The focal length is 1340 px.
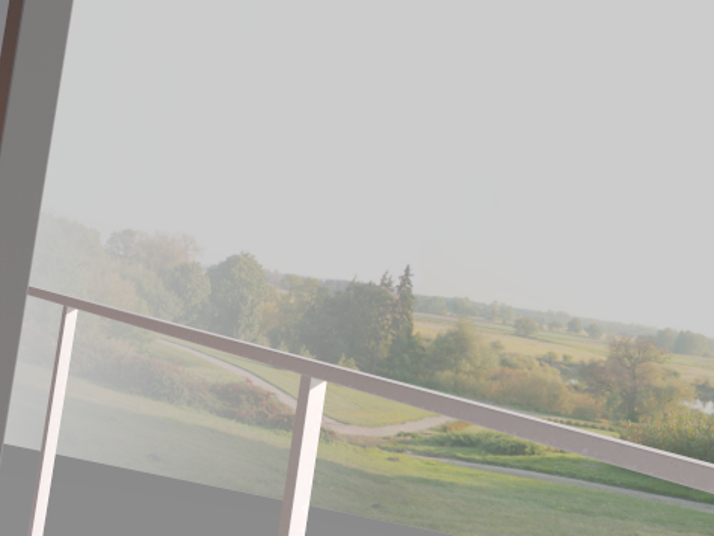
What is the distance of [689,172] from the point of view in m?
21.4

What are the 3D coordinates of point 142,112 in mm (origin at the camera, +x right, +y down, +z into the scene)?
(-3736, -2713, 23074)

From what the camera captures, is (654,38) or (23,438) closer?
(654,38)

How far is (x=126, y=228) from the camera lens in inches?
906

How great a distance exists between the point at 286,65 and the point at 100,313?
20.0 metres

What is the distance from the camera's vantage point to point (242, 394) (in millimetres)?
22506

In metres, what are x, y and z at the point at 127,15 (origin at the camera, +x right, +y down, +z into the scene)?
(-4.04, -4.45, 23.20)

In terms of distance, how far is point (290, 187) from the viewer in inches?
886

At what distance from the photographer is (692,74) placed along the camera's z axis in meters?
21.4

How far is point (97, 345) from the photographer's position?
75.5ft

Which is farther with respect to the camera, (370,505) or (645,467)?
(370,505)

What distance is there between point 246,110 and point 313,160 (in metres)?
1.46

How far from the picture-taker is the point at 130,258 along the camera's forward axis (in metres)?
23.0

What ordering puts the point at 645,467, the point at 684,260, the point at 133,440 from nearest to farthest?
the point at 645,467, the point at 684,260, the point at 133,440

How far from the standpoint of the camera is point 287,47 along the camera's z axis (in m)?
22.6

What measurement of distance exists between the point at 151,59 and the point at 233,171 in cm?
251

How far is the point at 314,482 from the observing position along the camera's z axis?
22.2 meters

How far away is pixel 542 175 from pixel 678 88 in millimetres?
2458

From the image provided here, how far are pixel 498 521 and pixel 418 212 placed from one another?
5030mm

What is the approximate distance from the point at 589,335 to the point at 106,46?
958 cm

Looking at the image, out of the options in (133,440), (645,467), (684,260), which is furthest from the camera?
(133,440)

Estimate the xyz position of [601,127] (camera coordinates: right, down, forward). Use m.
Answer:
(3.83, -2.23, 21.63)

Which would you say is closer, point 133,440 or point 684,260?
point 684,260
